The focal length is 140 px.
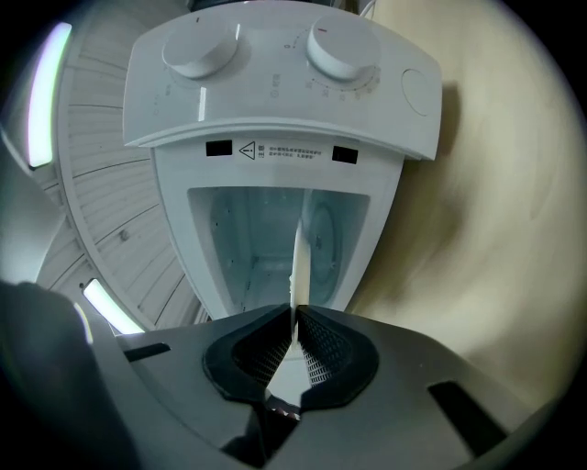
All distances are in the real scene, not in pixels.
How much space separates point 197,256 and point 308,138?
161 millimetres

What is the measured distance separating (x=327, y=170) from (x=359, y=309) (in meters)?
0.257

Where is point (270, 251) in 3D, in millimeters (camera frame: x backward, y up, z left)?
(-469, -62, 83)

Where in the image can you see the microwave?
(274,165)

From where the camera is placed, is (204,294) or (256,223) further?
(256,223)

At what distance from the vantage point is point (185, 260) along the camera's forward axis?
0.431ft

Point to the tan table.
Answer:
[495,229]

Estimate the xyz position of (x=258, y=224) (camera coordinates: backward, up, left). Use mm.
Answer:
(-413, 29, 110)

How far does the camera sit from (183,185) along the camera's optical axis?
98 mm

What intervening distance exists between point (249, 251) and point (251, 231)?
2.46 inches

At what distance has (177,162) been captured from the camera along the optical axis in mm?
87

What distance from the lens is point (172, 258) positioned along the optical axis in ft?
7.030

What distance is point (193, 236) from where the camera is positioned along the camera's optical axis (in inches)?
4.88

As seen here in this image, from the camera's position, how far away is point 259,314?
8.4cm

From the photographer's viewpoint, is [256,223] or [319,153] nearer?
[319,153]

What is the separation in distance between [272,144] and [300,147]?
2.2 centimetres

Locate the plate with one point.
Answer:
(296, 267)

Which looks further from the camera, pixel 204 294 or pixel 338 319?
pixel 204 294

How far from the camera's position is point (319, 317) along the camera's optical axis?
83 mm

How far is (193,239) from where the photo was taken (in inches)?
4.93
